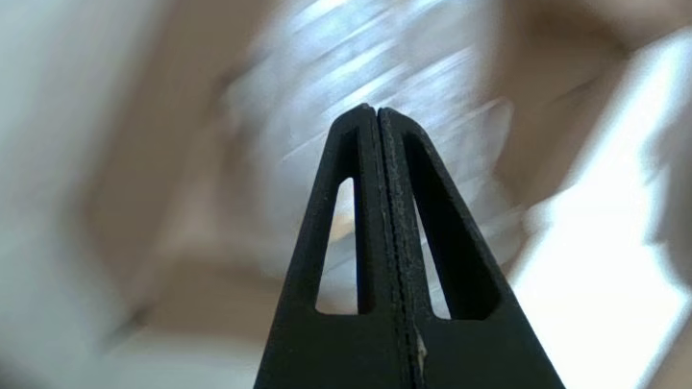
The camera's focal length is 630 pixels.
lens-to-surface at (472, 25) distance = 44.2 cm.
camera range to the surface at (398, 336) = 8.2 cm.
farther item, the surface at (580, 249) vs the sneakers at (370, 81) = The surface at (580, 249).
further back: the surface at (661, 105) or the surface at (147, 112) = The surface at (661, 105).
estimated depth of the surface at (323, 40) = 38.7 cm.
